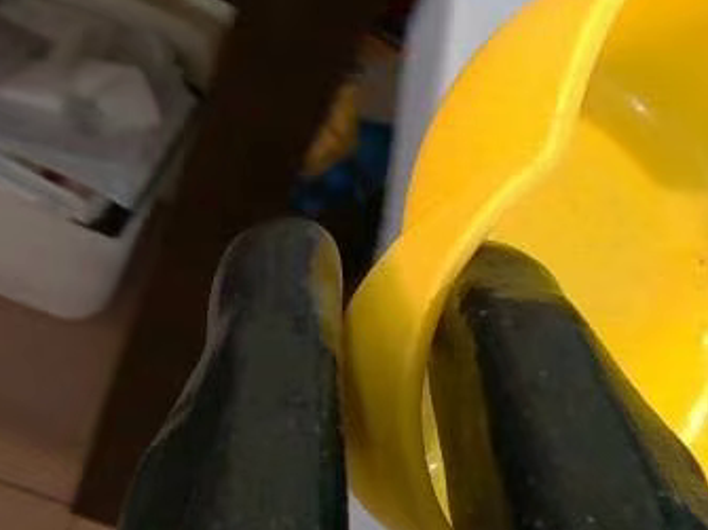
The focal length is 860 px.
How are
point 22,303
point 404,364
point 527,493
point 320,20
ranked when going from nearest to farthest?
point 527,493 → point 404,364 → point 320,20 → point 22,303

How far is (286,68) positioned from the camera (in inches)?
15.33

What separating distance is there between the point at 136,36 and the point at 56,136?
0.159 m

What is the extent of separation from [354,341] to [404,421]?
0.035ft

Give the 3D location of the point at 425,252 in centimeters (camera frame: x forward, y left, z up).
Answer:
(8.8, -0.7, 0.1)

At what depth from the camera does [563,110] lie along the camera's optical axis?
0.091 meters

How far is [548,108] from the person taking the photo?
0.302 feet

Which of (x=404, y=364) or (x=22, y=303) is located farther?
(x=22, y=303)

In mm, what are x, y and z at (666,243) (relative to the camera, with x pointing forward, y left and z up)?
(170, -61, 4)

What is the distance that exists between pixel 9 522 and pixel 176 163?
1.260 ft

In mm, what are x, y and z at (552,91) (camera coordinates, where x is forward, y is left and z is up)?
(93, -21, 19)

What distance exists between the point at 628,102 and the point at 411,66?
138 mm

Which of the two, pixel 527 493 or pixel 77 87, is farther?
pixel 77 87

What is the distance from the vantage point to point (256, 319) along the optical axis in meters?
0.075

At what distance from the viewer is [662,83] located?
16.0cm

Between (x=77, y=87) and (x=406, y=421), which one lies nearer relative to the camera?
(x=406, y=421)

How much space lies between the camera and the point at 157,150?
0.831m

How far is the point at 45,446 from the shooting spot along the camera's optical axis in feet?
2.901

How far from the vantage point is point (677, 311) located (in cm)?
17.1

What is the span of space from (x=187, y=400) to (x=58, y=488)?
34.28 inches

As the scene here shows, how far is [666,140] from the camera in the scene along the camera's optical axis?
0.549 ft

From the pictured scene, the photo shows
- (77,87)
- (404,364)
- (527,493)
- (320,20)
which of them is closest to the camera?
(527,493)
